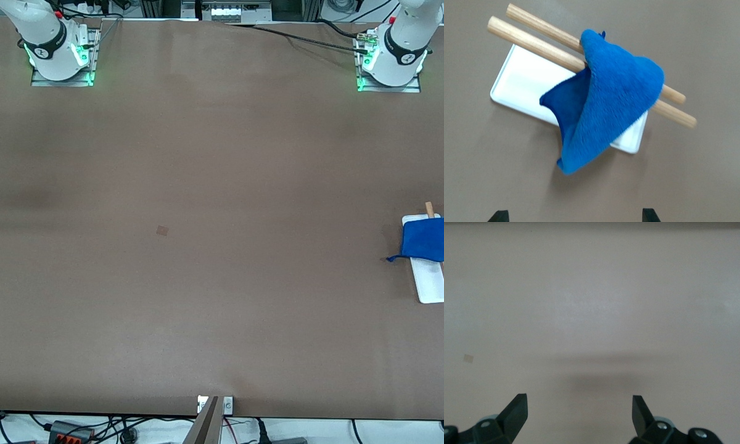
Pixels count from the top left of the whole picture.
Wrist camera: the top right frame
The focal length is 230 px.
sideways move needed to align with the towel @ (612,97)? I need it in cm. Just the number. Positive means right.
+3.0
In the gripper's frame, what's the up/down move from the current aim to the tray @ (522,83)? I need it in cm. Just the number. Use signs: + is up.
+11.5
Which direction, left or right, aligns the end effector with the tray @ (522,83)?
left
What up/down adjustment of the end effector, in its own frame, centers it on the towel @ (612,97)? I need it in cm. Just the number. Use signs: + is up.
+8.7
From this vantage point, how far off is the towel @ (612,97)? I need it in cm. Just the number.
20.5
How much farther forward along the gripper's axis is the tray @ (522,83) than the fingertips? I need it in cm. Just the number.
18.1
